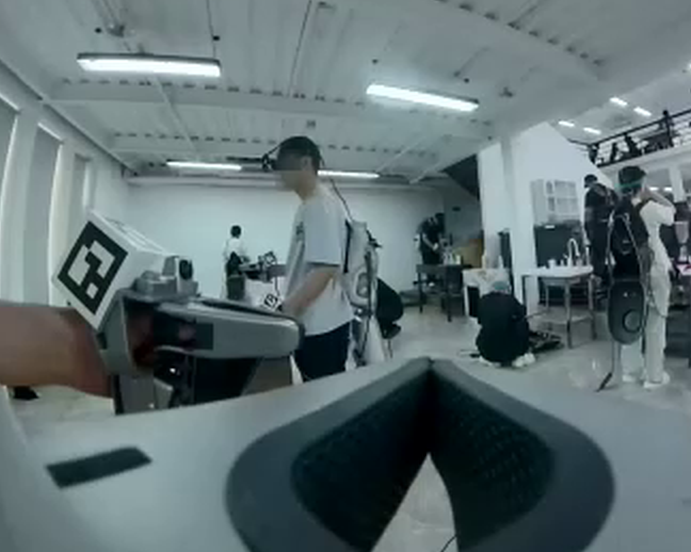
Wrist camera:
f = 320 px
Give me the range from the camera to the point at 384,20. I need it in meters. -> 1.94 m.
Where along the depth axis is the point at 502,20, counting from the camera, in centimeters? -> 176 cm.
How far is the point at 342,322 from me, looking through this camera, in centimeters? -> 152 cm.
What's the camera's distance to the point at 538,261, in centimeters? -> 367 cm.
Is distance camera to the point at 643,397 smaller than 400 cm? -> Yes.
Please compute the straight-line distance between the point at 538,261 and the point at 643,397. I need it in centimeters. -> 232 cm.
